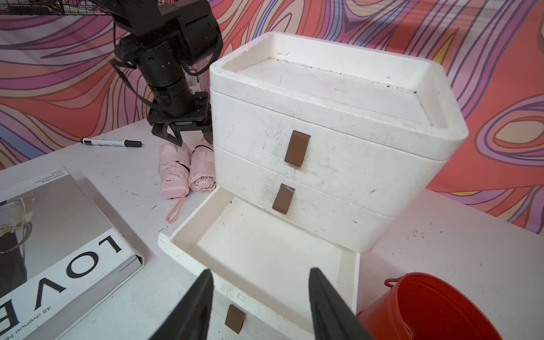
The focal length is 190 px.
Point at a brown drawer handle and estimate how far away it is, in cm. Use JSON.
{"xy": [299, 140], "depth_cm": 21.6}
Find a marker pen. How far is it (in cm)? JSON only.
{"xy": [85, 140], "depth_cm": 49.4}
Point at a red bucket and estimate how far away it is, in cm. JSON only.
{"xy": [424, 309], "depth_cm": 23.6}
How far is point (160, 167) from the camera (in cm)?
42.3
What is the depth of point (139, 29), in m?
0.227
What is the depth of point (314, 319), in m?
0.086
